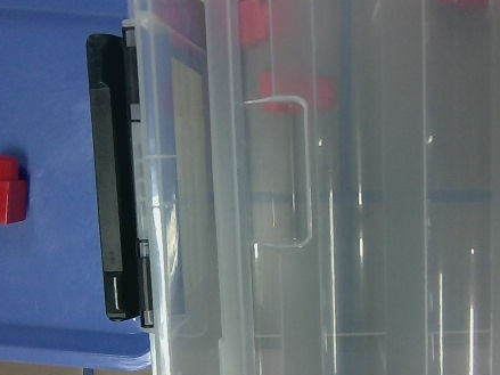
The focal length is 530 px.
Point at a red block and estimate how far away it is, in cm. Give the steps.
Location: (0, 192)
Edges: (0, 155), (0, 223)
Apparent span = 223 - 155 = 68 px
True span: about 5.9 cm
Depth = focal length * true span / apparent span = 530 * 5.9 / 68 = 46.0 cm
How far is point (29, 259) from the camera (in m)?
0.483
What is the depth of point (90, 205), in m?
0.474
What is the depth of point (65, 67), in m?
0.457
